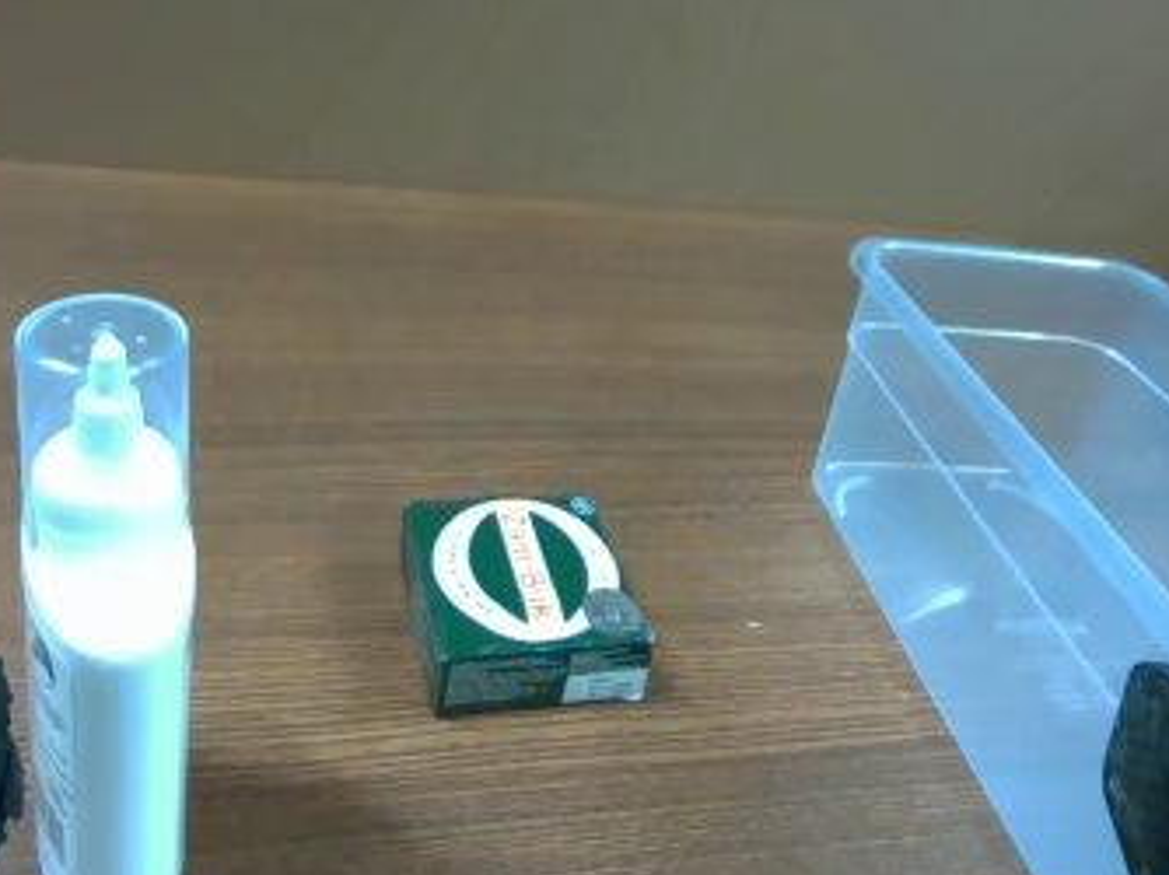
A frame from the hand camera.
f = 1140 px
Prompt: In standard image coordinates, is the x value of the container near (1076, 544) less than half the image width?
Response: no

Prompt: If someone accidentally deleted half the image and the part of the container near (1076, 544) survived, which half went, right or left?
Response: left

